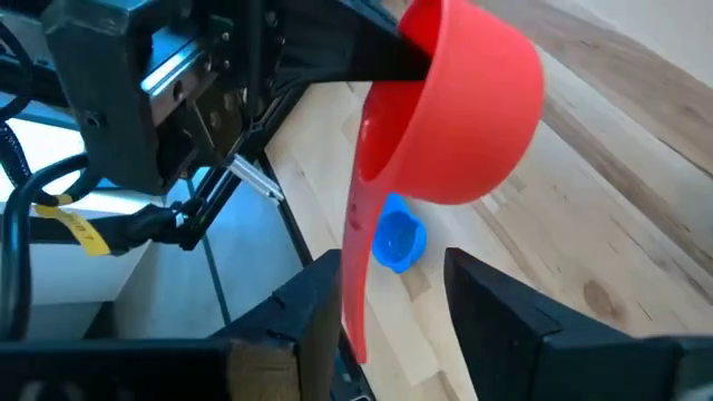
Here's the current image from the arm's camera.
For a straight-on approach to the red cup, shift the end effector 1.6 centimeters to the right and 3.7 centimeters up.
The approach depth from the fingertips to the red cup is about 1.7 centimeters.
